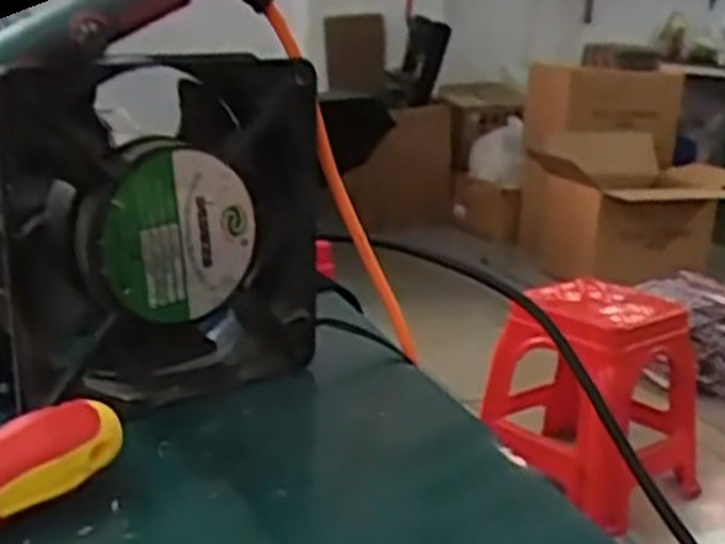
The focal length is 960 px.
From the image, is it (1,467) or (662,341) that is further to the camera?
(662,341)

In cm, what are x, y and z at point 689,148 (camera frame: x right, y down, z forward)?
(94.1, -35.5, 279.1)

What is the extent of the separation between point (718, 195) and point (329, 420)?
237.5cm

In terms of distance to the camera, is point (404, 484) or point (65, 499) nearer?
point (65, 499)

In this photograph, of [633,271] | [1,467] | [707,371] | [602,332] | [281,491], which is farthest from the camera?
[633,271]

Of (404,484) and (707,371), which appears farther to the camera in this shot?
(707,371)

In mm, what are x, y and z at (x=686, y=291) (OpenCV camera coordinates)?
(667, 39, 2000)

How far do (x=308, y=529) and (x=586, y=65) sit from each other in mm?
2194

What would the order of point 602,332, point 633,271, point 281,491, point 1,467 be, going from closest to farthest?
point 1,467
point 281,491
point 602,332
point 633,271

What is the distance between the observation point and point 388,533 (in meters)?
0.272

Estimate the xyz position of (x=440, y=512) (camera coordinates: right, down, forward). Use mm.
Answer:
(22, 70, 280)

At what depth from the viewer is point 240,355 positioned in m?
0.367

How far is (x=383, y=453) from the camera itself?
12.33 inches

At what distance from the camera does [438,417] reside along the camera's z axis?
34.0 cm

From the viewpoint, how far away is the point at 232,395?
353mm

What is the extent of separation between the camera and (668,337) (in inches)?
64.35

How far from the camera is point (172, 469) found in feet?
0.983

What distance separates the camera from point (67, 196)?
1.057 ft

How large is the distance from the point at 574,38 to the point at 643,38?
27.7cm

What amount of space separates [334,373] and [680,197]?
225.9cm

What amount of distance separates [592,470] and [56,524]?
135.5 centimetres

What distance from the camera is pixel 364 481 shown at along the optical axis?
29.6 cm

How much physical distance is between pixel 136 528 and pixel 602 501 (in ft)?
4.613
